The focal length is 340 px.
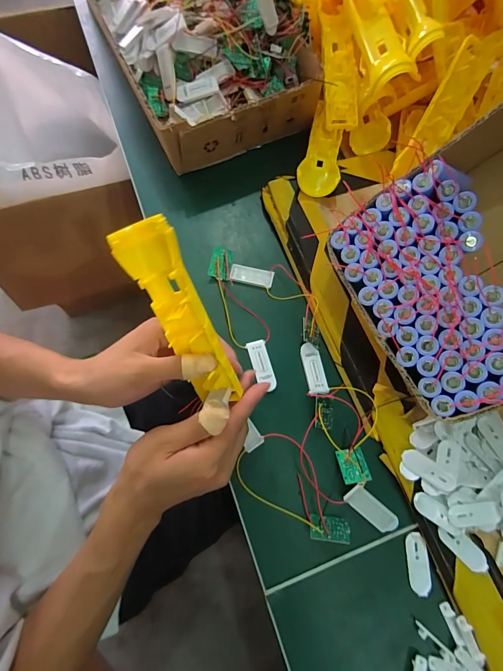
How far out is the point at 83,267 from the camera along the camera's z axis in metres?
0.80

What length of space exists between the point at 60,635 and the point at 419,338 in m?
0.40

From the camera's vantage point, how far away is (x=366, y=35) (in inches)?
16.25

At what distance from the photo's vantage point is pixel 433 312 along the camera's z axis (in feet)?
0.97

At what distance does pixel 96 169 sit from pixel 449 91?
1.946 feet

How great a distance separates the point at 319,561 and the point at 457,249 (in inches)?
12.25

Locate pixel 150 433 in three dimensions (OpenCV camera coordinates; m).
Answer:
(-0.085, 0.082, 0.281)

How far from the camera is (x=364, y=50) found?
41.7 centimetres

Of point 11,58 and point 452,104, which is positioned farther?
point 11,58

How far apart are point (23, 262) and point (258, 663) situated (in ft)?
3.79

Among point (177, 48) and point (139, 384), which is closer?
point (139, 384)

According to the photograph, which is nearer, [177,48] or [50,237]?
[177,48]

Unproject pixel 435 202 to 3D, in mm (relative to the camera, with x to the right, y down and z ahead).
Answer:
(169, -122, 310)

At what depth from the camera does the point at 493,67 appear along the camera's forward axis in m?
0.40

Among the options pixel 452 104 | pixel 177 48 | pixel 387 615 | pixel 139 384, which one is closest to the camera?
pixel 139 384

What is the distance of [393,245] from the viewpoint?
1.037 feet

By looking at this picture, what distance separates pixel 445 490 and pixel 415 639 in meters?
0.13

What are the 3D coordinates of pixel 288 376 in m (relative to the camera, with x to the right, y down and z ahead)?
(0.041, 0.045, 0.372)

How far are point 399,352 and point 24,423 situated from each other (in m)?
0.42

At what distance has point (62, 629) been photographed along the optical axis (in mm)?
289

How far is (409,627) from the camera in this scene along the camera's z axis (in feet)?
0.98

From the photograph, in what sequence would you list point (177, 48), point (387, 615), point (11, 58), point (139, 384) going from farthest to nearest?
point (11, 58), point (177, 48), point (387, 615), point (139, 384)

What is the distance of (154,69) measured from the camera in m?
0.46
